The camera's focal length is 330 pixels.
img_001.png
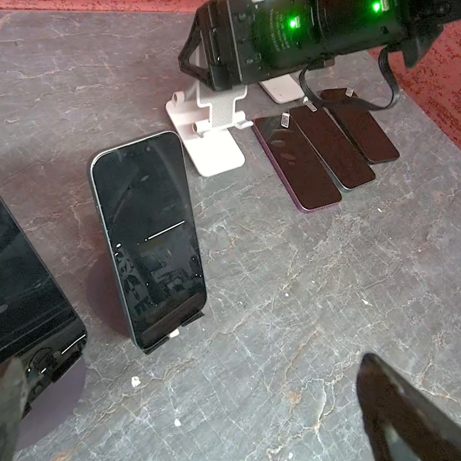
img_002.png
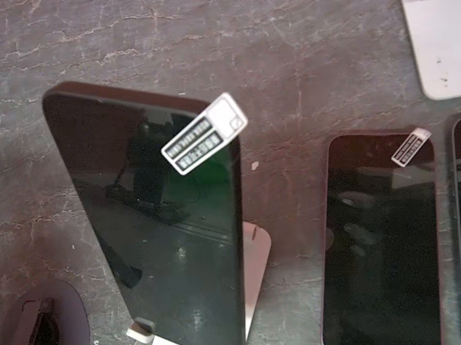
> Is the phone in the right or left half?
right
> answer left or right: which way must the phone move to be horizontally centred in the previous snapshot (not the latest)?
right
